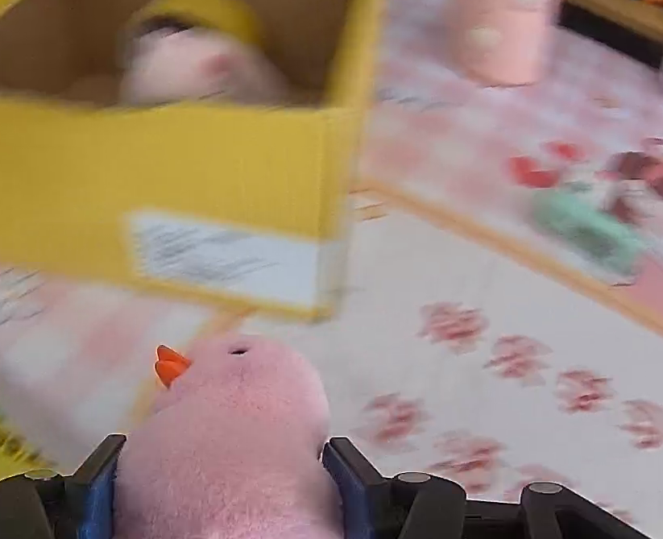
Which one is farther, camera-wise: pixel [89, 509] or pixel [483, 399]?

pixel [483, 399]

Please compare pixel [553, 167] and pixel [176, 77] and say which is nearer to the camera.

pixel [176, 77]

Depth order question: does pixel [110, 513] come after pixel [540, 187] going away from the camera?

No.

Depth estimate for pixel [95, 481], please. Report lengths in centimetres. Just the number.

9.8

